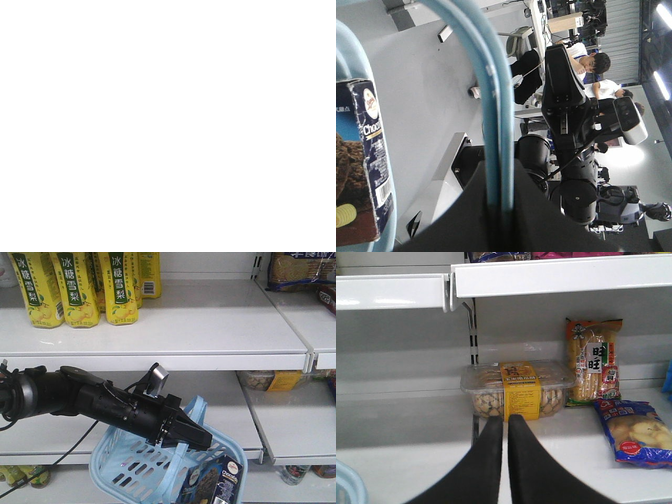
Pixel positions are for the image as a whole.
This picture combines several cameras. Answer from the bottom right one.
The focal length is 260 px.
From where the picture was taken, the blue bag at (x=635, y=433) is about 0.439m away.
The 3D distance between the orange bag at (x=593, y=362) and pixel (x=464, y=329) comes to 0.306m.
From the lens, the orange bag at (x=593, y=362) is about 0.586m away.
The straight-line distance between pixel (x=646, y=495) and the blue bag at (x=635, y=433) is 0.104m.
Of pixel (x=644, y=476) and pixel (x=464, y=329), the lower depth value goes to pixel (x=644, y=476).
